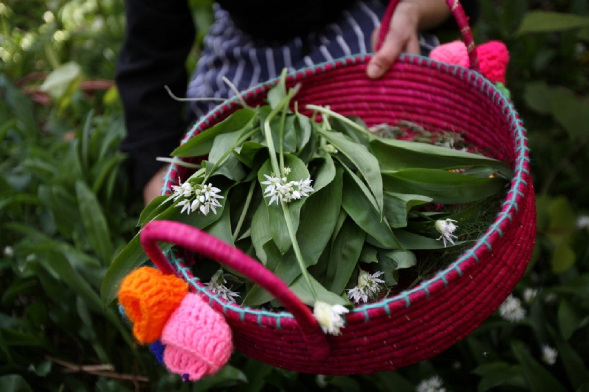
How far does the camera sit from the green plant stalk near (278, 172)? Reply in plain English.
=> The green plant stalk near (278, 172) sits about 0.755 metres away.
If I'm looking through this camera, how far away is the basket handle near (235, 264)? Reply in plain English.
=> 0.593 metres from the camera.
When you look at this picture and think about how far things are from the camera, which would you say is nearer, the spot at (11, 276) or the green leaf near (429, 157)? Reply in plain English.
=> Going with the green leaf near (429, 157).
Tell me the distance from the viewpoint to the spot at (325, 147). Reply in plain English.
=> 0.826 metres, roughly.
